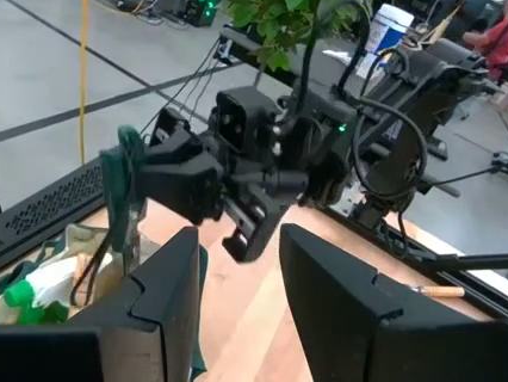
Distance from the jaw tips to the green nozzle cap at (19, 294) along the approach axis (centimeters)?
11.4
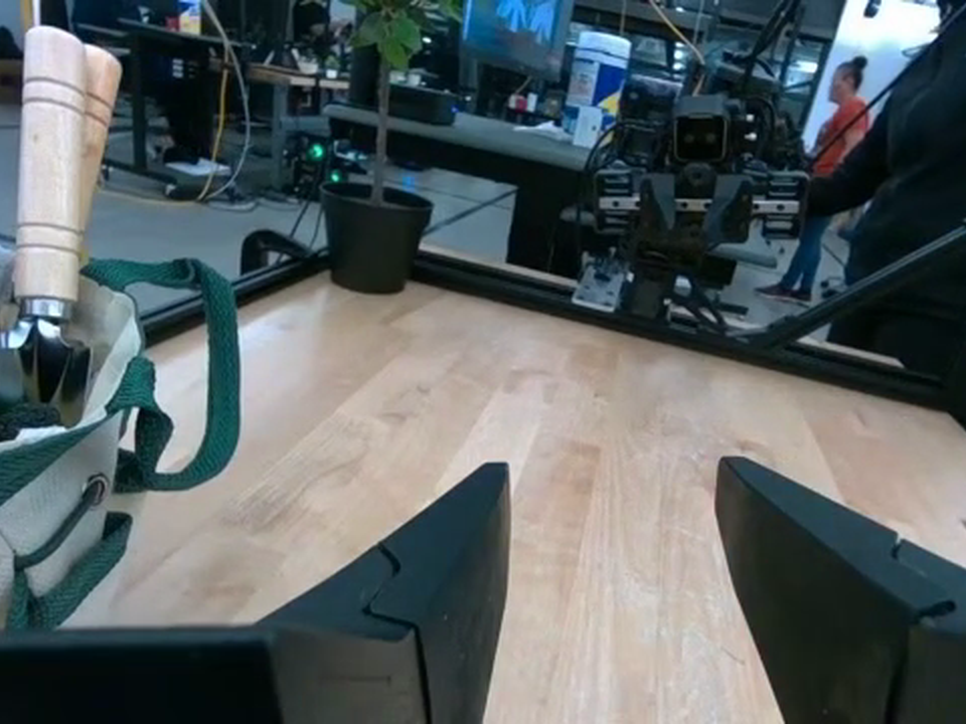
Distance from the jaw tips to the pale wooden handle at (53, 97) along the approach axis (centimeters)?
13.5
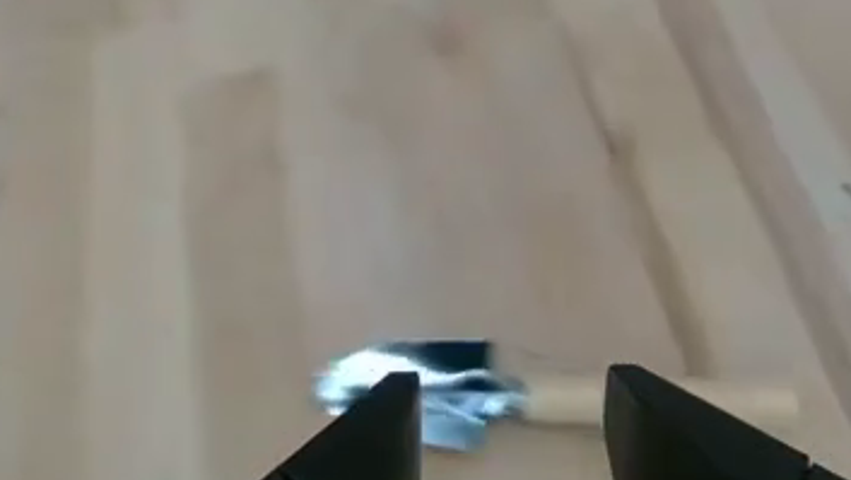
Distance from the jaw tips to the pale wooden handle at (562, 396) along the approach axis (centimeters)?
15.6
